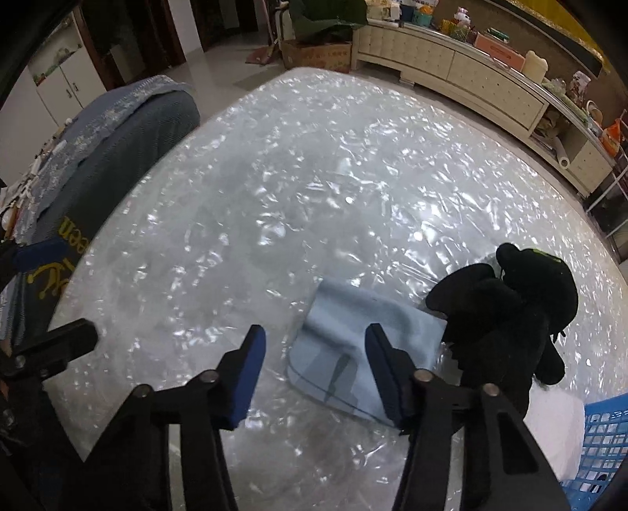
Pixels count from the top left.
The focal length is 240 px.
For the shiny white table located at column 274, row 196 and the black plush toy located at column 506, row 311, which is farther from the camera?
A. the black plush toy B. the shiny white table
B
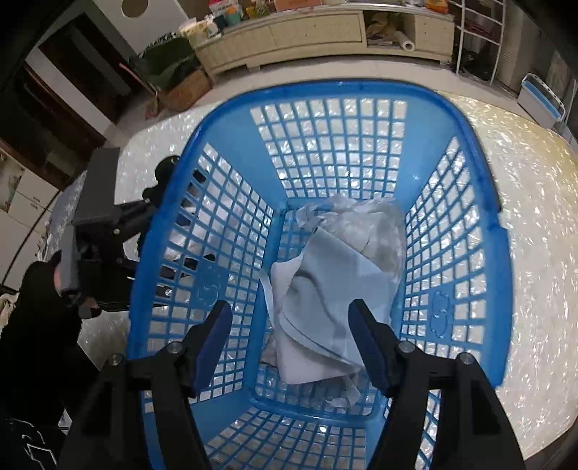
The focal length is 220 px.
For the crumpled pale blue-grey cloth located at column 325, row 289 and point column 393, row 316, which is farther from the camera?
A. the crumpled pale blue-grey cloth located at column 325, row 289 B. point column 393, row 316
B
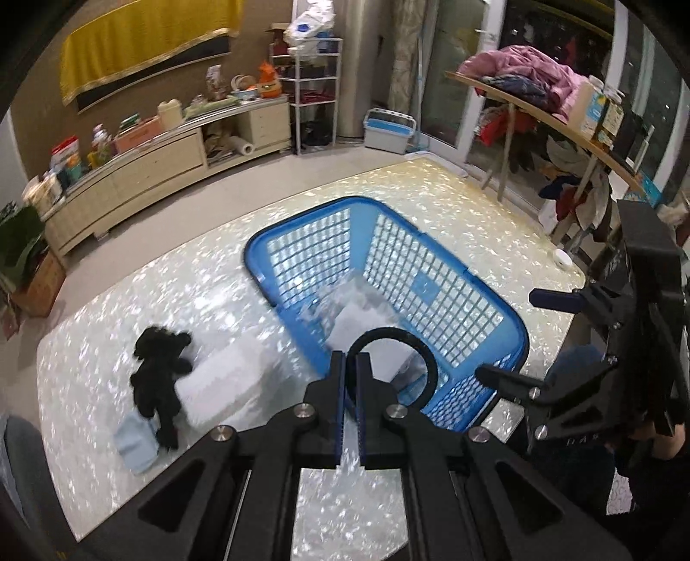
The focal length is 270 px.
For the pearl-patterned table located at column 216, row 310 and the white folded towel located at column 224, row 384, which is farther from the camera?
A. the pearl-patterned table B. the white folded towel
A
